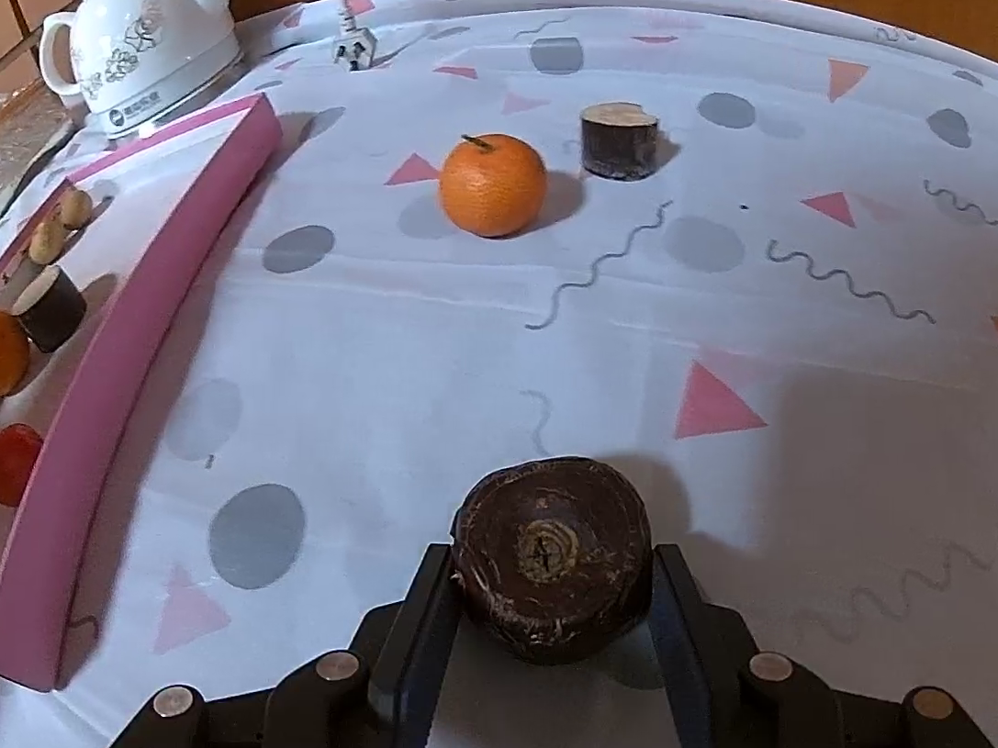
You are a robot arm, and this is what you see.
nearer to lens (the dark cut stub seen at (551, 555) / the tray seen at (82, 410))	the dark cut stub
